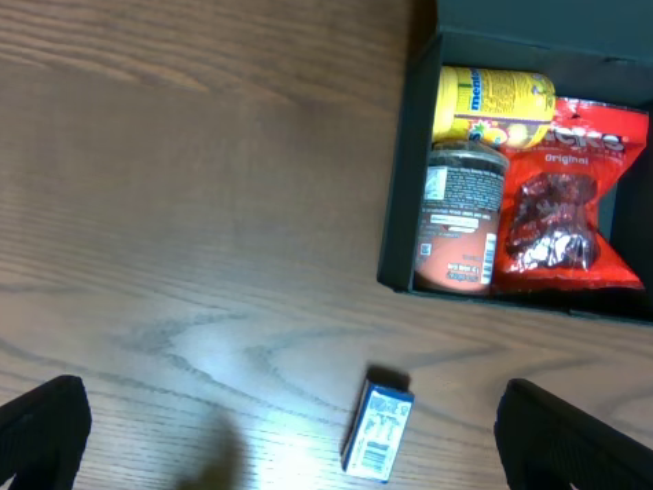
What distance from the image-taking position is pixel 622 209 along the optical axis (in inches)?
15.52

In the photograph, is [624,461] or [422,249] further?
[422,249]

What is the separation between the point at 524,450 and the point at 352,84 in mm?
343

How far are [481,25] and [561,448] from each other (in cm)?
30.4

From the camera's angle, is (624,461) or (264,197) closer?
(624,461)

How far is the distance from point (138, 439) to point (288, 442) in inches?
5.07

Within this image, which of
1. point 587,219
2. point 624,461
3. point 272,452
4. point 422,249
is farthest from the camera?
point 272,452

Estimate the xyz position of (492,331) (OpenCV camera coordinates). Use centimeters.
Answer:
(14.3, 7.4, 39.9)

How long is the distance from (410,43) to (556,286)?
0.23 m

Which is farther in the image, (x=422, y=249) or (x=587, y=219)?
(x=587, y=219)

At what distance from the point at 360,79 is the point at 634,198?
24.4 cm

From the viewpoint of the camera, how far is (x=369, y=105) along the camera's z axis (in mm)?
383

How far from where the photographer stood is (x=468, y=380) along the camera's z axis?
1.304 ft

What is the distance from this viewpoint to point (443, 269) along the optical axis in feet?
1.05

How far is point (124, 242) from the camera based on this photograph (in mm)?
364

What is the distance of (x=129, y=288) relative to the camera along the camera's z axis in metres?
0.37

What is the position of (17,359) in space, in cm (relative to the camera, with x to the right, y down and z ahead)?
(-26.4, 9.8, 35.7)

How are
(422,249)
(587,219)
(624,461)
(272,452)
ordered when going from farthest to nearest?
(272,452), (587,219), (422,249), (624,461)

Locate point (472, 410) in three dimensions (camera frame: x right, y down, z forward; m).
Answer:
(0.126, 0.144, 0.399)

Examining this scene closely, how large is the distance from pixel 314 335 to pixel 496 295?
0.15 metres

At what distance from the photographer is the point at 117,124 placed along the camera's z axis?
36.1 cm

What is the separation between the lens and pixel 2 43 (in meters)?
0.35

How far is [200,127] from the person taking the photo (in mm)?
369
